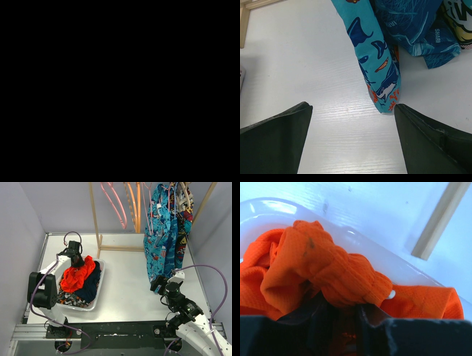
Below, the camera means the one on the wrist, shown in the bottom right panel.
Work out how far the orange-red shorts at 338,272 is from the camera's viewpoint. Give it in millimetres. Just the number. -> 95
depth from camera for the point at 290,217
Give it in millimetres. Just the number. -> 175
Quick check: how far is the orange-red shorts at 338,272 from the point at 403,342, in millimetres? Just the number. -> 68
